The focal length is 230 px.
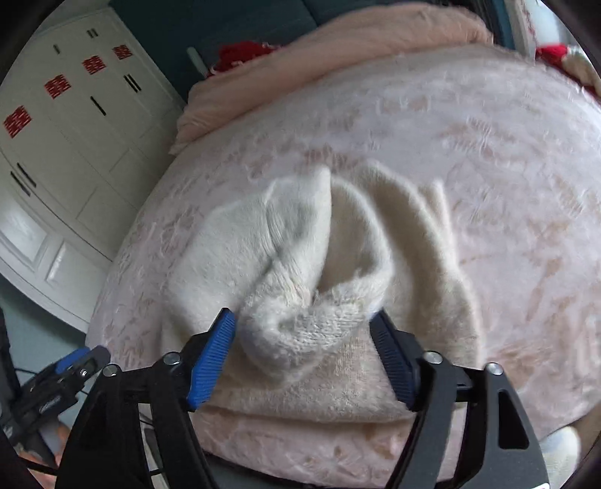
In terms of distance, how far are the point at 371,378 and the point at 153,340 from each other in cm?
33.4

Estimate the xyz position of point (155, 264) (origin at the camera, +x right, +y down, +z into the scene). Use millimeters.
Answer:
(-314, 24, 433)

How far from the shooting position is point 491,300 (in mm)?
139

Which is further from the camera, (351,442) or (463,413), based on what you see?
(351,442)

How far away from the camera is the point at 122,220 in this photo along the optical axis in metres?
1.135

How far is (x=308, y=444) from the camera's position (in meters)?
0.150

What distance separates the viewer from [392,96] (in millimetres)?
414

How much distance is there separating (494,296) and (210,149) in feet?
2.759

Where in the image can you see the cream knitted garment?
[338,286]

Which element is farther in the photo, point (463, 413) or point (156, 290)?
point (156, 290)

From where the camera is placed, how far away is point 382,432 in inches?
5.24

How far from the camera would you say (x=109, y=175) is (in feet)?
3.422

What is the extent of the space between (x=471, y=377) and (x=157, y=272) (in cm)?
49.9

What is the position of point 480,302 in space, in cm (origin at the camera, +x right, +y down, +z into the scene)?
(14.4, 3.9, 14.3)

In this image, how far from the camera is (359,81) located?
55.5 cm

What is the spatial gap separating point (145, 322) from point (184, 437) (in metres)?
0.396

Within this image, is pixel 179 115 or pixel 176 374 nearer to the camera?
pixel 176 374

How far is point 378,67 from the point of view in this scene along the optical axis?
59.8 centimetres
